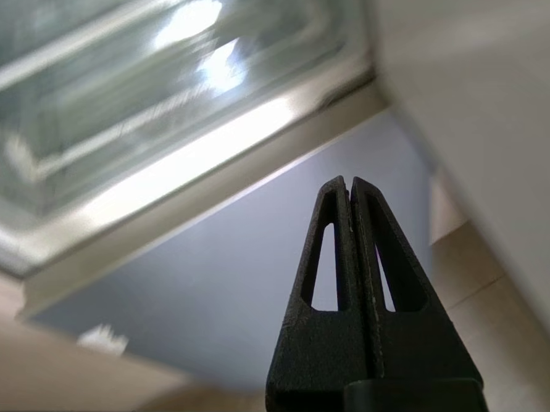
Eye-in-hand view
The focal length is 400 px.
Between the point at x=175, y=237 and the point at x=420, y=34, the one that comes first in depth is the point at x=420, y=34.
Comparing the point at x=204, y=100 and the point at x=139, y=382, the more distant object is the point at x=139, y=382.
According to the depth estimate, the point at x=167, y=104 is 50.9 cm from the camera.
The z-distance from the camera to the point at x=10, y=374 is 75.8 cm.
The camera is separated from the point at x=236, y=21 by 46.3 cm.
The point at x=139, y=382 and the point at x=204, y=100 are 73.9 cm apart.
